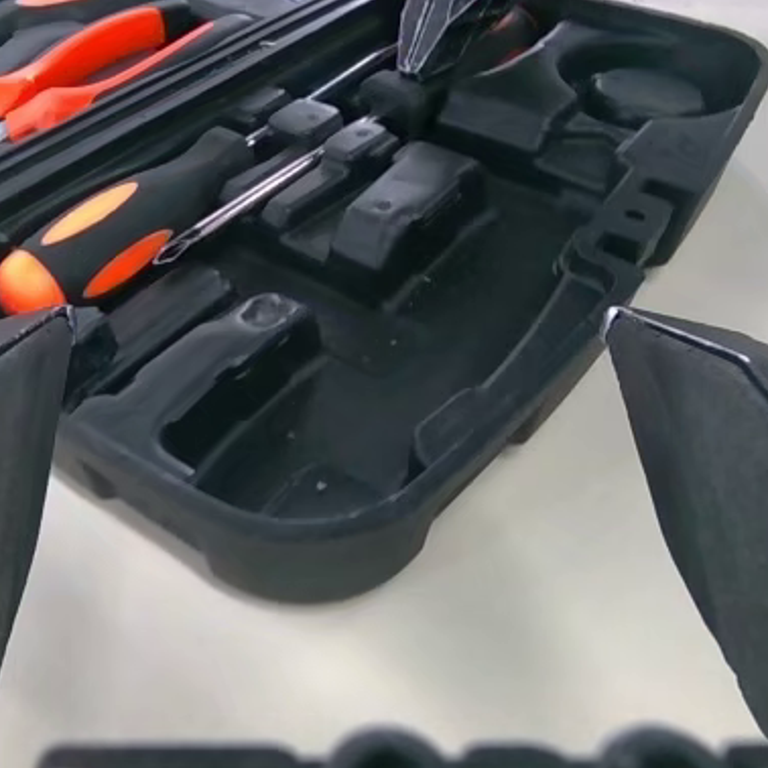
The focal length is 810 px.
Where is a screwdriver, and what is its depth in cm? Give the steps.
Location: (104, 240)
Edge pixels: (115, 184), (158, 255)
Size in the image = √((158 - 115)² + (255 - 184)²) = 83 px
Actual size ≈ 2.2 cm
Depth = focal length · actual size / size in the image = 810 · 2.2 / 83 = 21.5 cm
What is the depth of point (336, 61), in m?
0.281
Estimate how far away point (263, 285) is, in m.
0.206
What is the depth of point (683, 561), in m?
0.085
